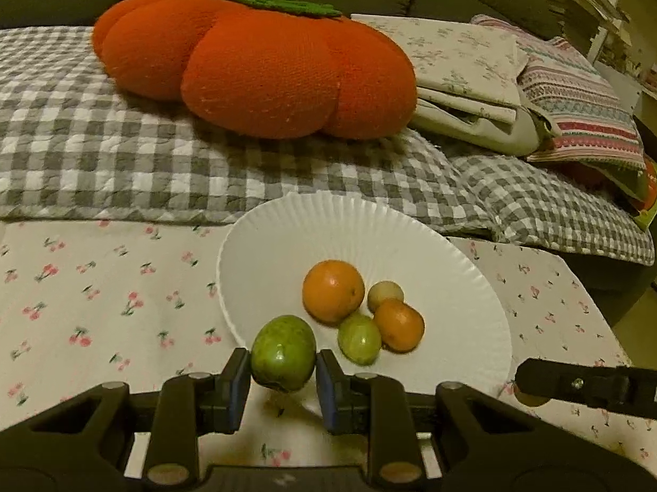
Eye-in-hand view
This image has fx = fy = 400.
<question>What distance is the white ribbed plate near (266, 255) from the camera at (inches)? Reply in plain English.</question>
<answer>The depth of the white ribbed plate near (266, 255) is 11 inches.</answer>
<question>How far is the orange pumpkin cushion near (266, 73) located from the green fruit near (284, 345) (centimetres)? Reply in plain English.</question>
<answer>The orange pumpkin cushion near (266, 73) and the green fruit near (284, 345) are 22 centimetres apart.</answer>
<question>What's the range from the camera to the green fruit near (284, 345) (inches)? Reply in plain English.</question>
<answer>The green fruit near (284, 345) sits 6 inches from the camera.</answer>
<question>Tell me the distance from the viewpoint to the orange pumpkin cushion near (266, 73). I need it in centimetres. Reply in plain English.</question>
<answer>The orange pumpkin cushion near (266, 73) is at a depth of 28 centimetres.</answer>
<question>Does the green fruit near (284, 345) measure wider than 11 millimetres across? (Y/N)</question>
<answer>Y</answer>
